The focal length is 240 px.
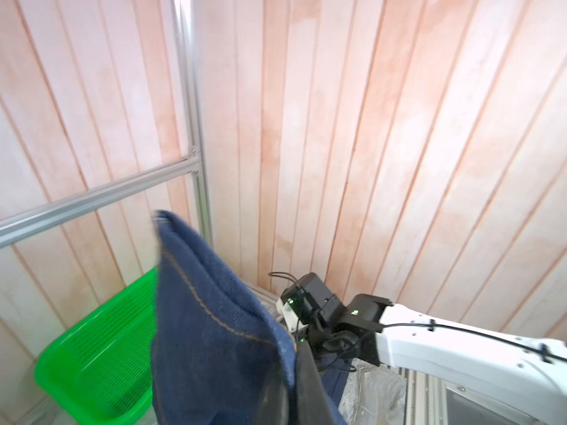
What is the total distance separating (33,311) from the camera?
0.491 m

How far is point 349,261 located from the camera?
0.666 m

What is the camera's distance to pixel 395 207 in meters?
0.548

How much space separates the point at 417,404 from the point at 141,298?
76.7 centimetres

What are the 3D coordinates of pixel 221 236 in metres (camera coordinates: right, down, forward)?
(-0.223, 0.082, 0.868)

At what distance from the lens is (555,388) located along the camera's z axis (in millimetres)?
199

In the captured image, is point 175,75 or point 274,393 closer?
point 274,393

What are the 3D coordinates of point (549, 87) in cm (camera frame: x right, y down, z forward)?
(42.0, -18.5, 36.8)

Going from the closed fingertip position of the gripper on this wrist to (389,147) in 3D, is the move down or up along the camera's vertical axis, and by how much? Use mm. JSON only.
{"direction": "up", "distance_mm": 183}

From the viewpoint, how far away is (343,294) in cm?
72.5

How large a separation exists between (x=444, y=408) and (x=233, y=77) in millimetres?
913

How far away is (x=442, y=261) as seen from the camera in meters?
0.548

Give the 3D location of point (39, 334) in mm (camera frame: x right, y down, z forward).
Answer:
(-513, 239, 509)

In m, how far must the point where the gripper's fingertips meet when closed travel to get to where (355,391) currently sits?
0.620

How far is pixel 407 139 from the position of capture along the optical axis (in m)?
0.486

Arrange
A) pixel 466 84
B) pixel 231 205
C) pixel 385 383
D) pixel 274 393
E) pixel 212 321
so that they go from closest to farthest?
1. pixel 274 393
2. pixel 212 321
3. pixel 466 84
4. pixel 385 383
5. pixel 231 205

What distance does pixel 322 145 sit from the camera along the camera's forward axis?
0.572 meters

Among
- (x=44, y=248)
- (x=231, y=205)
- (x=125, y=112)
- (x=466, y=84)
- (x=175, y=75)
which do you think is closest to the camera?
(x=466, y=84)

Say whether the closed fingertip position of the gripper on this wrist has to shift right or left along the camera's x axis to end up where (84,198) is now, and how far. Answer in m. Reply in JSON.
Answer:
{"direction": "left", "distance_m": 0.405}

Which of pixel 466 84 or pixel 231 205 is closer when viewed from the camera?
pixel 466 84

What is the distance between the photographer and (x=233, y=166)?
71.8 centimetres

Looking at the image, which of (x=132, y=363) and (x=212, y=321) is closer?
(x=212, y=321)

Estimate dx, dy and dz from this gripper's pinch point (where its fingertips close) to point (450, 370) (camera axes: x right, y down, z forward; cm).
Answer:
(18.7, 11.4, 16.6)

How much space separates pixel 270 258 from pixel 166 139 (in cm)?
45.0

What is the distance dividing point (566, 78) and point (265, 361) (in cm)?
57.0

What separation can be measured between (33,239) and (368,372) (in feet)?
2.589

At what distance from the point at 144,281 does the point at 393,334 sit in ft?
2.189
